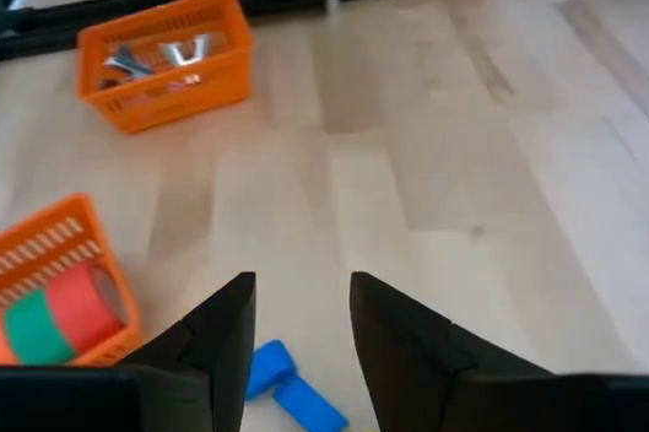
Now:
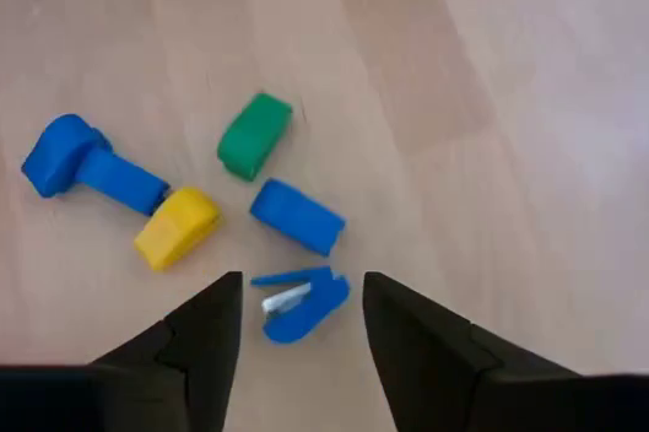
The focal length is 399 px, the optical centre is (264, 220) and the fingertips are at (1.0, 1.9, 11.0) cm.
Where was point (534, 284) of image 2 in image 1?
out of view
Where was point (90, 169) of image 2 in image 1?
[288, 393]
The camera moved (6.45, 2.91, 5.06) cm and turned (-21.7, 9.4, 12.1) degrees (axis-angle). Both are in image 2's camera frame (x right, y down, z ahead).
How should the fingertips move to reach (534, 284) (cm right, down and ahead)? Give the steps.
Same point in image 1: out of view, so can't triangulate
Estimated depth ≈ 17.3 cm
Right of the camera = (x − centre x) × depth / focal length = (534 − 264) × 17.3 / 399 = 11.7 cm
Down from the camera = (y − centre y) × depth / focal length = (284 − 220) × 17.3 / 399 = 2.8 cm
From the fingertips = (right, down, depth) − fingertips = (11.7, 2.8, 17.3) − (1.0, 1.9, 11.0) = (10.7, 0.9, 6.3) cm
Between the fingers? no
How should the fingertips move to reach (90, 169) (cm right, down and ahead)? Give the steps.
Same point in image 1: (288, 393)
Lens distortion: small
With the camera's turn undone = (288, 393) rotated by (21.7, -9.4, -12.1) degrees = (240, 231)
Shift in x = 240 − 90 = 150 px
Pixels from centre = 240 − 264 = -24 px
Depth = (focal length × move right − pixels from centre × move ahead) / shift = (399 × 6.45 − (-24) × 5.06) / 150 = (2573.55 − (-121.44)) / 150 = 2694.99 / 150 = 18.0 cm
Right of the camera = (x − centre x) × depth / focal length = (90 − 264) × 18.0 / 399 = -7.8 cm
Down from the camera = (y − centre y) × depth / focal length = (169 − 220) × 18.0 / 399 = -2.3 cm
From the fingertips = (right, down, depth) − fingertips = (-7.8, -2.3, 18.0) − (1.0, 1.9, 11.0) = (-8.8, -4.2, 7.0) cm
Between the fingers? no
